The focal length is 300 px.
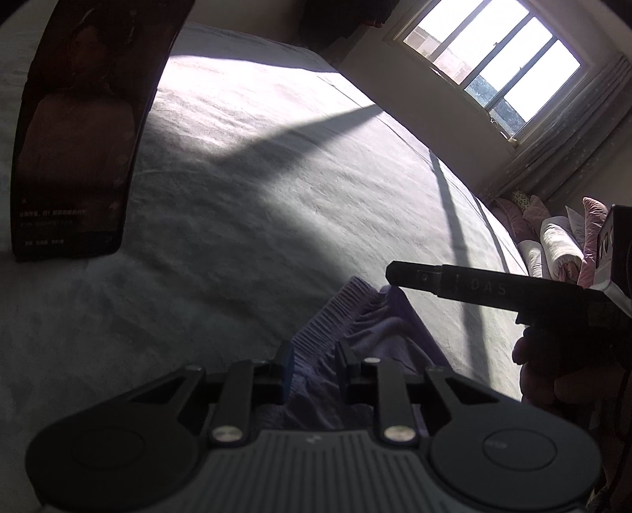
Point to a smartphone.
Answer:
[75,138]

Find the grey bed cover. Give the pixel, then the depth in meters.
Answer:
(277, 190), 0.279 meters

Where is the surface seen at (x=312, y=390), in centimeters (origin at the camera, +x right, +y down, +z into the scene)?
(-0.1, 6.2, 15.8)

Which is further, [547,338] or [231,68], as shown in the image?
[231,68]

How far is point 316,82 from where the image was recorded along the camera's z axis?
2.648 feet

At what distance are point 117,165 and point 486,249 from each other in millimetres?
841

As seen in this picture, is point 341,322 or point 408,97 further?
point 408,97

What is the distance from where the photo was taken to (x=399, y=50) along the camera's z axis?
179.1cm

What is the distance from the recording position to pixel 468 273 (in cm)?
15.6

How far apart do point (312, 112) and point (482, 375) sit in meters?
0.541

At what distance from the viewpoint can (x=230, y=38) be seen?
2.080ft

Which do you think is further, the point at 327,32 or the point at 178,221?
the point at 327,32

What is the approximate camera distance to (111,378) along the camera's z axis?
0.109m

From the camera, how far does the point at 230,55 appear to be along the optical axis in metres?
0.515

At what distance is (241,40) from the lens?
684mm

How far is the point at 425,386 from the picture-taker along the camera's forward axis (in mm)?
90

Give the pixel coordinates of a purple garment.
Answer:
(356, 339)

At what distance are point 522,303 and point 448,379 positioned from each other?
8.1cm

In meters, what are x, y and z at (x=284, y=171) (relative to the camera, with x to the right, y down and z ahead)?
(-0.033, -0.118, 0.309)

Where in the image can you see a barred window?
[494,63]

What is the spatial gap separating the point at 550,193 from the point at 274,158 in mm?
2518
